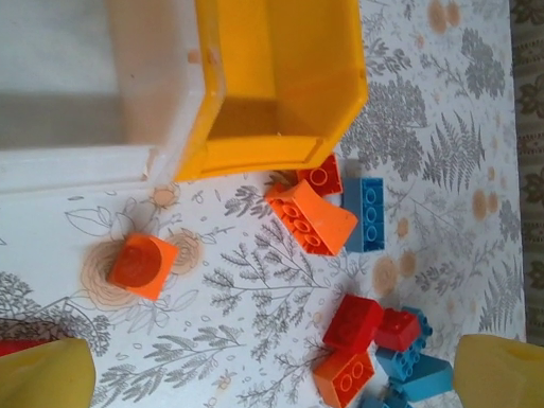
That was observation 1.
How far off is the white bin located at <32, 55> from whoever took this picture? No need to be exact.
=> Depth: 21 centimetres.
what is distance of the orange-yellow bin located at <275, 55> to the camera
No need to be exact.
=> About 31 centimetres.
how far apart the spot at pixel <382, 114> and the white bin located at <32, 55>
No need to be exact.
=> ~30 centimetres
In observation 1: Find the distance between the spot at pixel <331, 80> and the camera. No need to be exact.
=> That's 28 centimetres.
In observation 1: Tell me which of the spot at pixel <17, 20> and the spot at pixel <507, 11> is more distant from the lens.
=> The spot at pixel <507, 11> sits farther back.
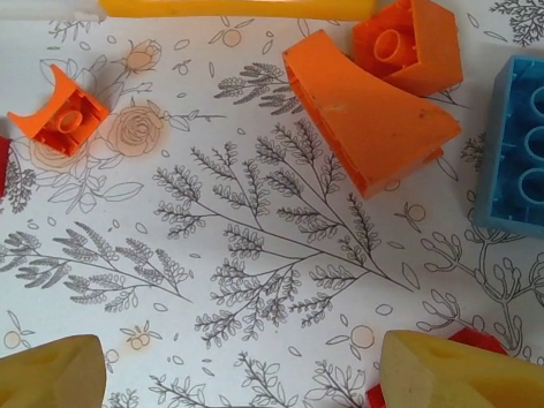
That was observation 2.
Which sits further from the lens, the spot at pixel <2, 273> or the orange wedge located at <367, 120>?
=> The farther one is the spot at pixel <2, 273>.
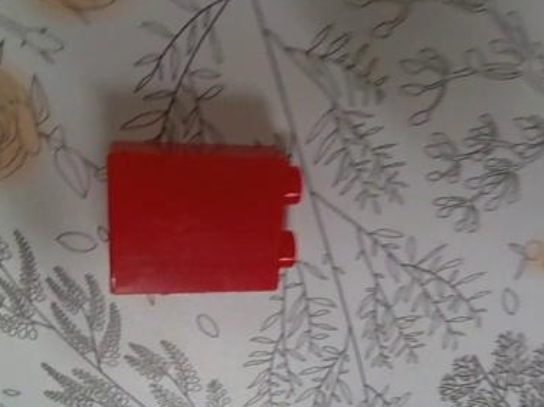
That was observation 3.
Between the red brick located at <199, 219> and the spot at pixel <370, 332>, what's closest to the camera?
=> The red brick located at <199, 219> is closer to the camera.
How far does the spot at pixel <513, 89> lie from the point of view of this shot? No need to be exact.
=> 15 centimetres, roughly.
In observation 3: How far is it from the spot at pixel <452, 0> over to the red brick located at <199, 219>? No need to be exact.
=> Looks like 8 centimetres.
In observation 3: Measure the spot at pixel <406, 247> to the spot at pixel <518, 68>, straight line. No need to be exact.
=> ~5 centimetres
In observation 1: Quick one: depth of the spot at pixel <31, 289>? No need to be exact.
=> The spot at pixel <31, 289> sits about 21 centimetres away.
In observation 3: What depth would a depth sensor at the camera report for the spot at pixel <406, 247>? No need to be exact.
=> 15 centimetres.
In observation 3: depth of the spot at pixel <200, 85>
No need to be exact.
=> It's 13 centimetres away.
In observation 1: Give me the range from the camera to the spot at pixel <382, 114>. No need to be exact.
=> 40 centimetres or so.
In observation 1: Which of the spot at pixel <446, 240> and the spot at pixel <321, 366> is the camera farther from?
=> The spot at pixel <446, 240>, it's more distant.
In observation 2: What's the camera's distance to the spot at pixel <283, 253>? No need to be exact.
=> Somewhere near 19 centimetres.
